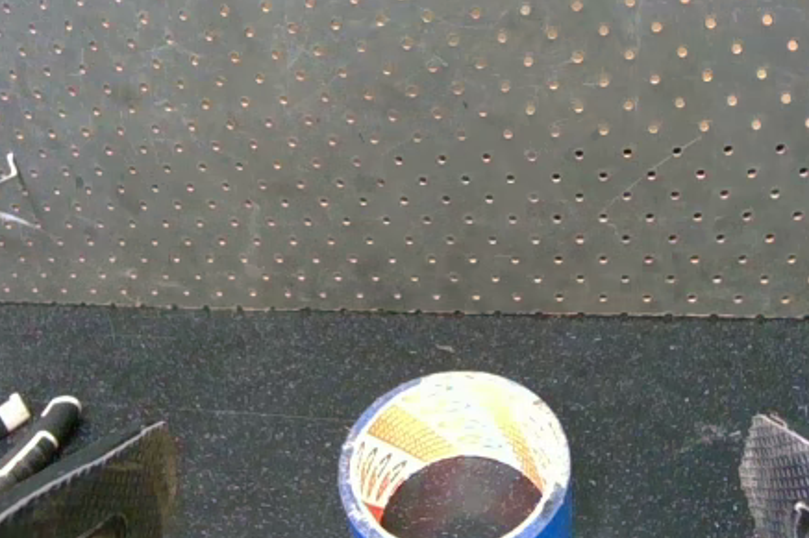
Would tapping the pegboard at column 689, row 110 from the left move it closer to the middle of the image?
No
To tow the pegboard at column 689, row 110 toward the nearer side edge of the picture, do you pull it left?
No
